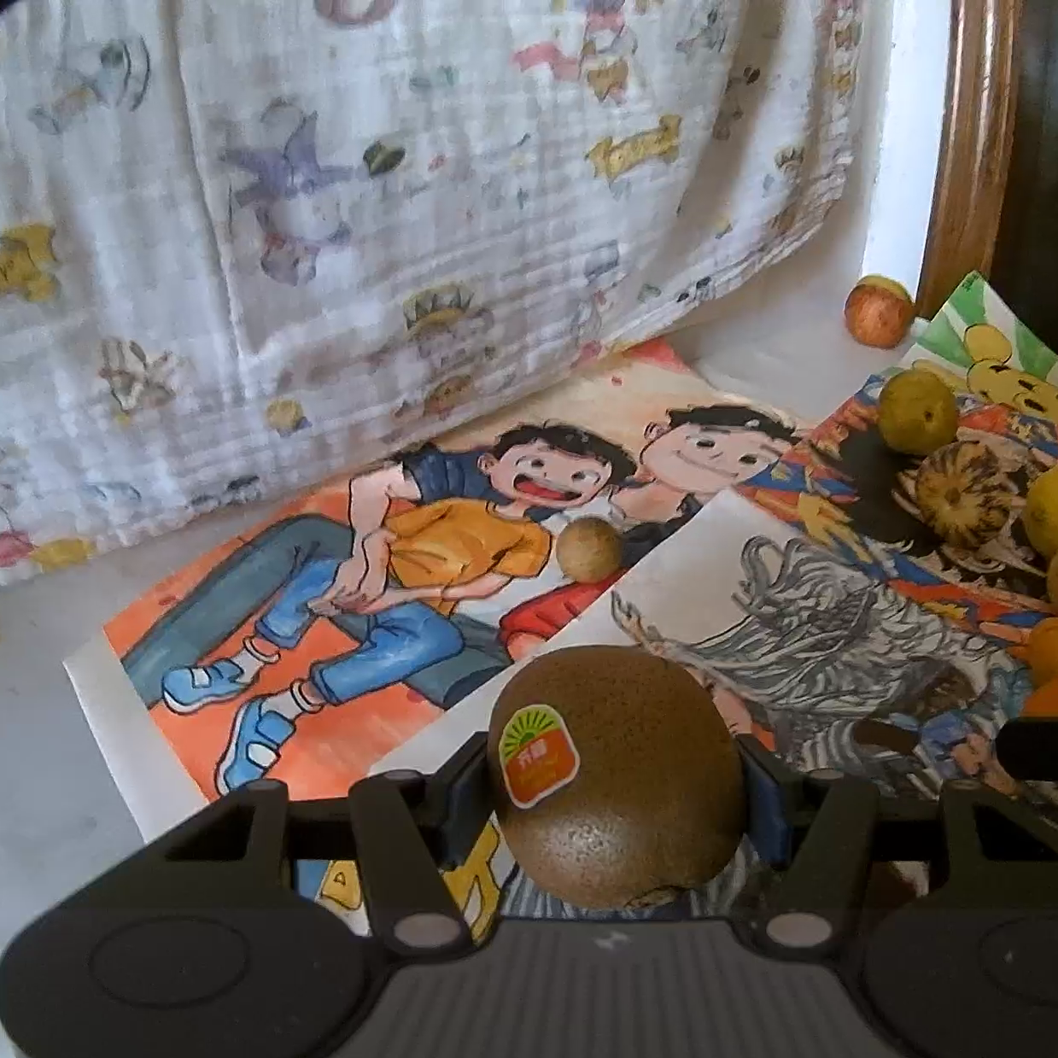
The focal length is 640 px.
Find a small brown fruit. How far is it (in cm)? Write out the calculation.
Position in the image: (592, 552)
Edges: (554, 551), (622, 551)
Size in the image = 622 − 554 = 68 px
Physical size ≈ 2.7 cm
Distance from the camera = focal length × physical size ÷ size in the image = 640 × 2.7 ÷ 68 = 25.4 cm
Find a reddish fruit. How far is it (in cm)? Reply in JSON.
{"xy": [878, 312], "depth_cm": 50.9}
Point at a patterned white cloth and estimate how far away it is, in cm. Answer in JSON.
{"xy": [353, 214], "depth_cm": 19.8}
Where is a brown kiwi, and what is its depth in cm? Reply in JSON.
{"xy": [617, 774], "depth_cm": 11.3}
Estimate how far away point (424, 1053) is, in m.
0.04
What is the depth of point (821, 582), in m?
0.26
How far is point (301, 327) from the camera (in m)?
0.21
